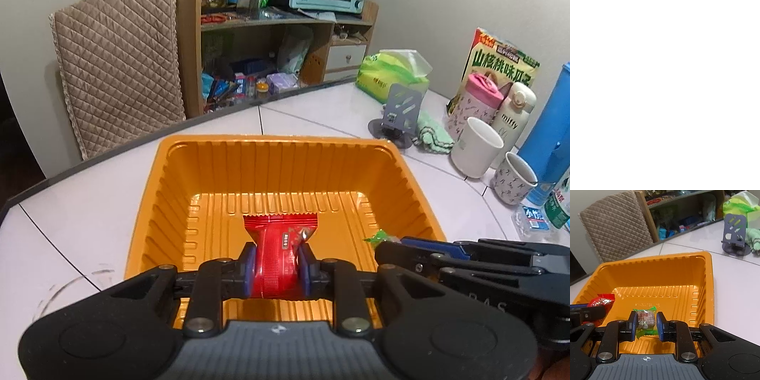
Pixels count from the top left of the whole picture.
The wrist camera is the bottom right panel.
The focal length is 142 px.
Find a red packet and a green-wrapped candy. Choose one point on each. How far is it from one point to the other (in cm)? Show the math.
Red packet: pixel (602, 300), depth ≈ 20.1 cm
Green-wrapped candy: pixel (645, 318), depth ≈ 12.9 cm
Difference in the image plane ≈ 6.5 cm
Depth difference = 20.1 - 12.9 = 7.2 cm
Total distance = √(difference in the image plane² + depth difference²) = √(6.5² + 7.2²) = 9.7 cm
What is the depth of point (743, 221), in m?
0.259
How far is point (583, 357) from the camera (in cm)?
5.2
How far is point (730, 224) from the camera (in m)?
0.285
